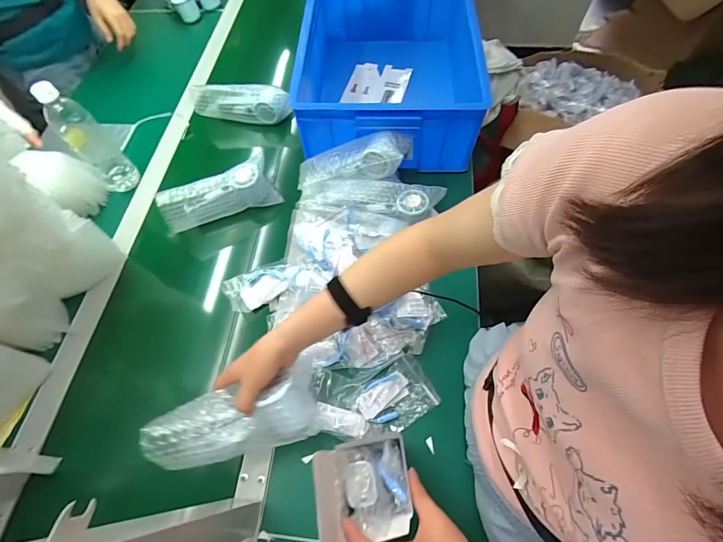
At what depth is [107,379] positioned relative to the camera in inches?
26.95

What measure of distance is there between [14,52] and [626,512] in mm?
1279

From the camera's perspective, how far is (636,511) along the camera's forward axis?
19.9cm

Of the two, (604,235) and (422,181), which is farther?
(422,181)

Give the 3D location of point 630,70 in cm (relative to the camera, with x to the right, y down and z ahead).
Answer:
(96.8, -72.1, 132.6)

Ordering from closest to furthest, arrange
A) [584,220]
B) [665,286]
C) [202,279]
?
[665,286] → [584,220] → [202,279]

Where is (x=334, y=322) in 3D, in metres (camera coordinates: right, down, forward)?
(-0.031, 0.060, 0.428)

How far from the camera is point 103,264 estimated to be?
2.106 feet

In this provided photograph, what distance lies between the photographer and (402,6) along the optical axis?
864 millimetres

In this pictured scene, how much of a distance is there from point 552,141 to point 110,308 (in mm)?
765

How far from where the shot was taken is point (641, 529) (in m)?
0.196

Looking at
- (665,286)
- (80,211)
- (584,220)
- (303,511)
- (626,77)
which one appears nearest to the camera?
(665,286)

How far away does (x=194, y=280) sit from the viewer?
3.297 ft

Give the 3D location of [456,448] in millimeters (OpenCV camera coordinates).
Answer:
(134, 251, 521)

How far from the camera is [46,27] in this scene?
2.771 ft

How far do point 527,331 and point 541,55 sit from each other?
1553mm

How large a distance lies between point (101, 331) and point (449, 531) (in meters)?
0.671

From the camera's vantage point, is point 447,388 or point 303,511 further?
point 447,388

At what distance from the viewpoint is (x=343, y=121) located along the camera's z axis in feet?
2.103

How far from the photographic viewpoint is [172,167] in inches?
36.00

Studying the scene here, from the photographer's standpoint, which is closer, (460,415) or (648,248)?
(648,248)

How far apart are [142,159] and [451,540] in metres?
0.997

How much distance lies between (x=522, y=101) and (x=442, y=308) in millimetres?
1078
